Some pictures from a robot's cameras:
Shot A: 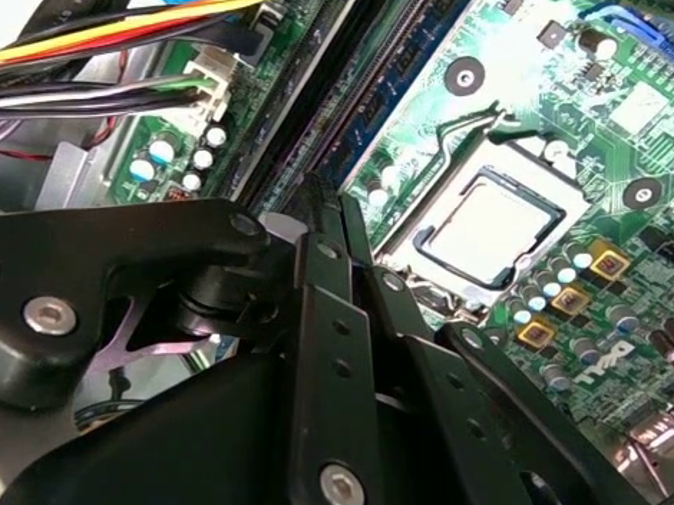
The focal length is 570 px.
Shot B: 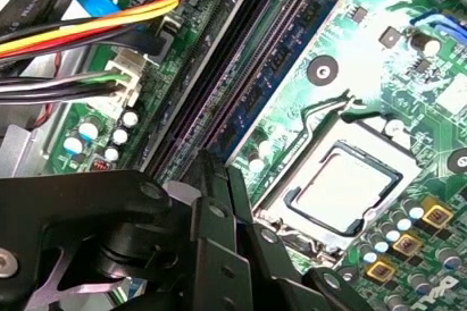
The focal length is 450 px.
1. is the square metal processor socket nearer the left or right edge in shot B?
Right.
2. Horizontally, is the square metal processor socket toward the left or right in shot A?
Right.
